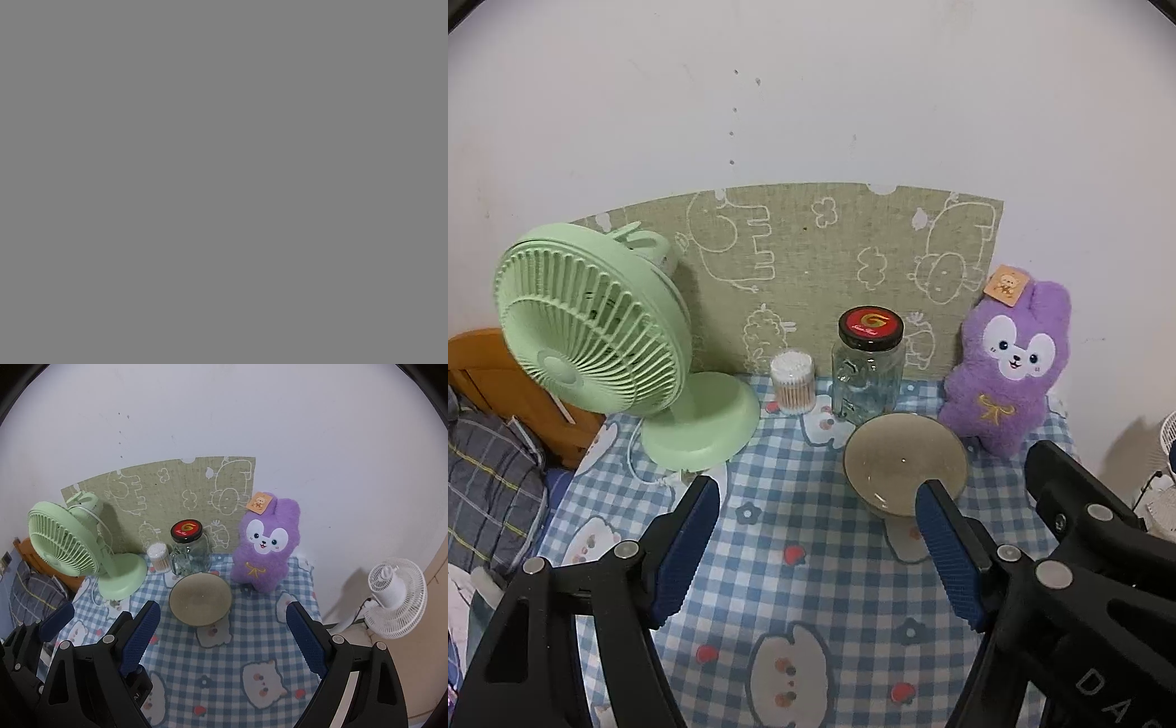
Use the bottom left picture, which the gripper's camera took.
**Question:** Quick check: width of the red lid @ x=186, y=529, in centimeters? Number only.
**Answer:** 7.0

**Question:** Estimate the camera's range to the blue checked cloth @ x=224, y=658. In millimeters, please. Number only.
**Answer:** 298

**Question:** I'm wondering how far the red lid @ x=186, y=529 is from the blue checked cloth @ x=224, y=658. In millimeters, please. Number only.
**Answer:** 280

